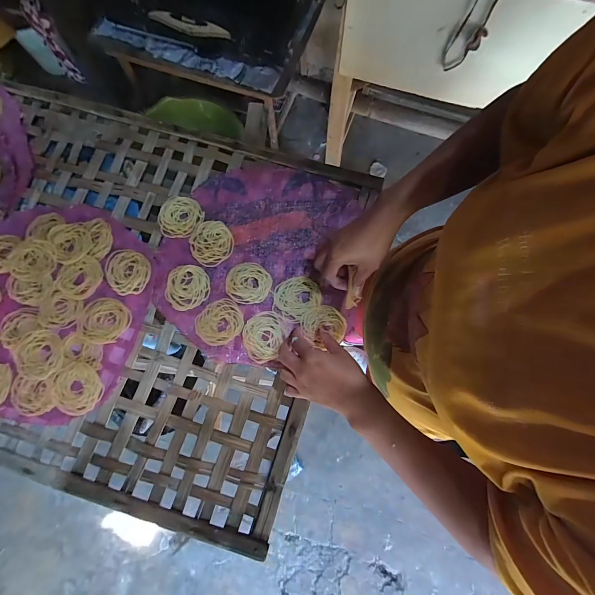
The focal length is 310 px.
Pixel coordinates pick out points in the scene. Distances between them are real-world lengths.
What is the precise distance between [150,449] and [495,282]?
47.8 cm

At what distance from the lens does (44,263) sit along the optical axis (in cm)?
50.4

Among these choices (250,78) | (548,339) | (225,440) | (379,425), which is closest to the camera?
(548,339)

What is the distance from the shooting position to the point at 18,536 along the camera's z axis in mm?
1254

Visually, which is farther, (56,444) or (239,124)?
(239,124)

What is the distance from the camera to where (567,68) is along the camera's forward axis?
0.747ft

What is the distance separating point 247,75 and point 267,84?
0.246ft

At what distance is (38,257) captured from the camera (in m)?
0.504

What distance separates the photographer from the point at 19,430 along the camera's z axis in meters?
0.457

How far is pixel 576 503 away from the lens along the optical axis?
0.611 feet

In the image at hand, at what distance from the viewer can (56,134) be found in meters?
0.570

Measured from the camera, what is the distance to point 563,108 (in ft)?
0.753

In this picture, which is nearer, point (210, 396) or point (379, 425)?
point (379, 425)

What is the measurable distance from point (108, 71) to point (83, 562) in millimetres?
2063

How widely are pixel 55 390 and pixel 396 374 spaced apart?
0.500m

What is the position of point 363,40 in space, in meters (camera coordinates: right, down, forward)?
(0.165, -0.643, 0.774)

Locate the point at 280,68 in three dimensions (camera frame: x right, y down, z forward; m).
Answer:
(-0.063, -0.836, 1.132)

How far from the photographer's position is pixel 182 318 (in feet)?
1.579

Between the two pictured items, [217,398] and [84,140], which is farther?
[84,140]

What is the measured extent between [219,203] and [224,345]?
0.782ft

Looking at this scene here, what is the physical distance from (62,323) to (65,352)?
4.7cm

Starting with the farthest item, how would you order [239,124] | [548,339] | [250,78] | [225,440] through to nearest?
[239,124] > [250,78] > [225,440] > [548,339]

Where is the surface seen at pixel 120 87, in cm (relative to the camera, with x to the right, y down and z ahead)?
(-83.6, -99.4, 146.5)
